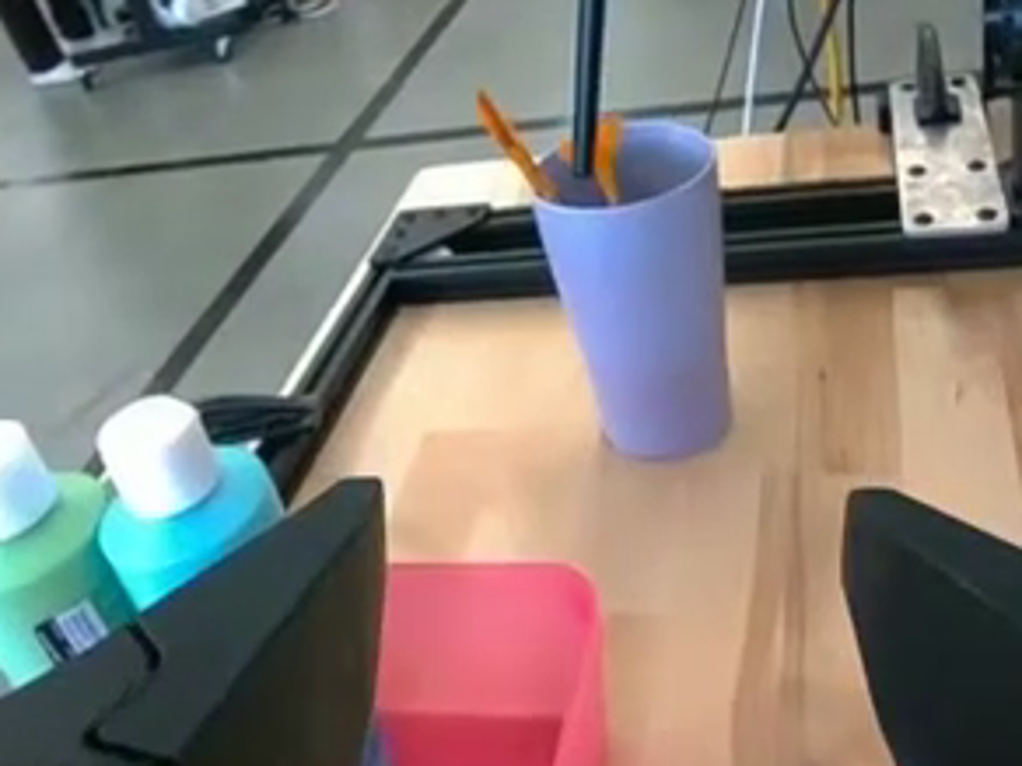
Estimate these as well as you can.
Is it the green bottle or the purple cup that's farther from the camera?
1. the purple cup
2. the green bottle
1
What would you say the width of the purple cup is?
1. 2.6 in
2. 0.6 in
3. 1.2 in
4. 5.5 in
1
From the image, estimate how long the purple cup really is.
1. 5.6 in
2. 2.7 in
1
